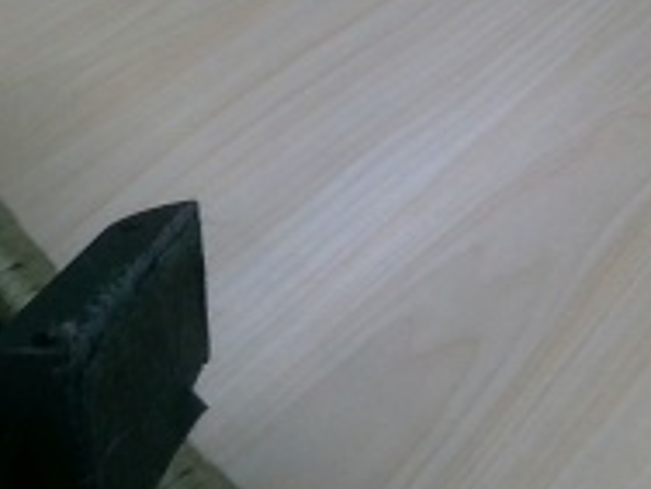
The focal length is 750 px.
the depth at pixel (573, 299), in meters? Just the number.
0.263
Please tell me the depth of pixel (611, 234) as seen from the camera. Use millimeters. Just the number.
274
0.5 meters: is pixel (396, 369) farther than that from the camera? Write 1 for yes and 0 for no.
0
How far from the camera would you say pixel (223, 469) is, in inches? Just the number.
9.5
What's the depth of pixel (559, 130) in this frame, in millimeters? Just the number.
295
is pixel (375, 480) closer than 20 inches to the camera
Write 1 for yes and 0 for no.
1
